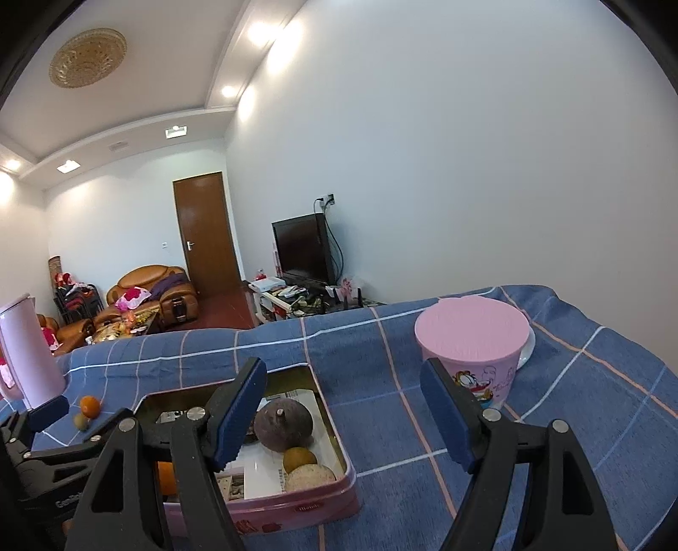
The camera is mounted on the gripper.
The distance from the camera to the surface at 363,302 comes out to 1481mm.
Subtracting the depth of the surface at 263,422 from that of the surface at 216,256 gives 3831mm.
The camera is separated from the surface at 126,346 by 317mm.
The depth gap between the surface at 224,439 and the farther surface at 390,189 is 1103mm.
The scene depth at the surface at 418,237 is 1118mm.
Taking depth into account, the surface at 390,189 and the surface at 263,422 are 1189mm apart.
